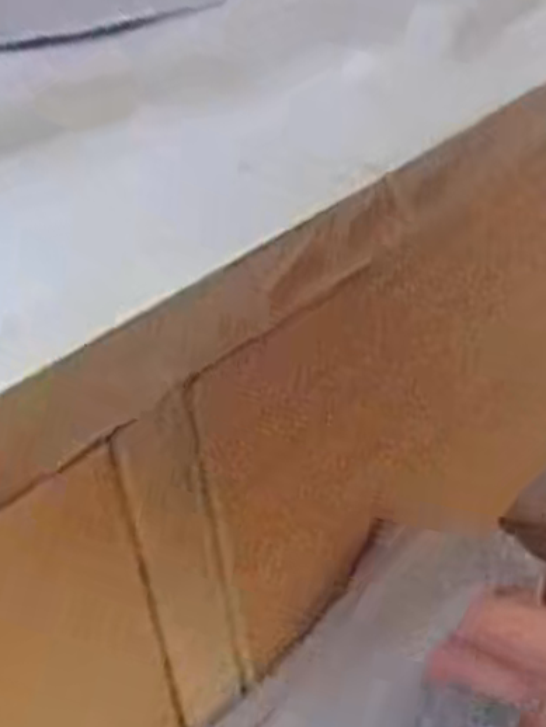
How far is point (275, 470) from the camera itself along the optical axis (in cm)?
20.4

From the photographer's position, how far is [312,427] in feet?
0.696

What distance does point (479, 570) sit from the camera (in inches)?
8.79

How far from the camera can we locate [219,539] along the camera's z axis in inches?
7.63

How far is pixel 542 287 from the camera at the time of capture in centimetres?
55.8

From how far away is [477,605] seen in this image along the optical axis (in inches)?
8.57

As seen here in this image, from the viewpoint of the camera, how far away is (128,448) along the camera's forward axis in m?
0.167

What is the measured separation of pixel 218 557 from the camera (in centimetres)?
19.4
